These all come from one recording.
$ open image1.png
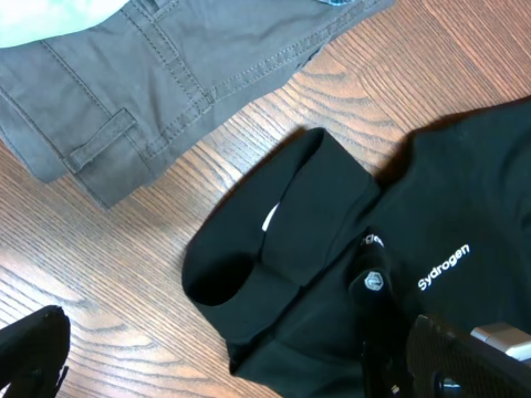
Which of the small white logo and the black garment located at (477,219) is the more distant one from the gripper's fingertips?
The black garment
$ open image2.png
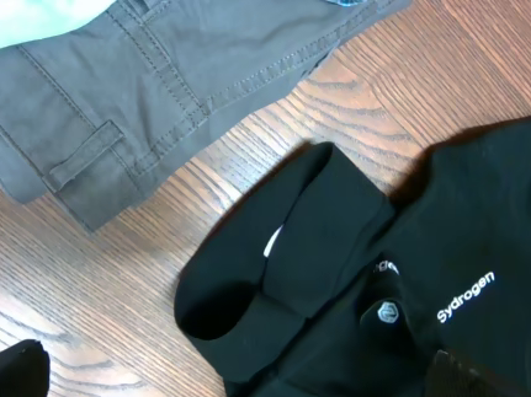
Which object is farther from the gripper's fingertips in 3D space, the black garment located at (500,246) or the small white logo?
The black garment
